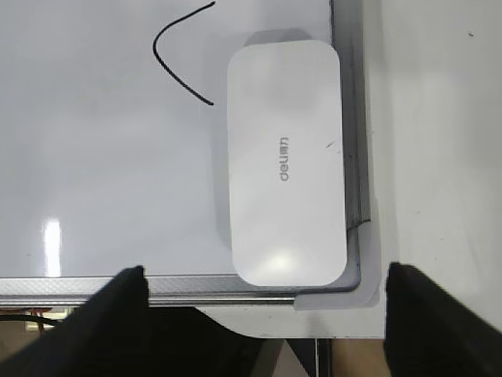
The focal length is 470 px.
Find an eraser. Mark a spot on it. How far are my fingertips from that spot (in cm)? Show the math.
Where the fingertips would meet: pixel (264, 296), depth: about 12.1 cm
Eraser: pixel (289, 191), depth: about 24.0 cm
Forward = object depth - fingertip depth = 24.0 - 12.1 = 11.9 cm
Right of the fingertips: about 1.2 cm
Down from the fingertips: about -2.8 cm
Straight-line distance = sqrt(forward^2 + right^2 + down^2) = sqrt(11.9^2 + 1.2^2 + (-2.8)^2) = 12.3 cm
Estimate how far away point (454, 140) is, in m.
0.270
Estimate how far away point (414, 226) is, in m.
0.271
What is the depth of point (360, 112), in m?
0.269
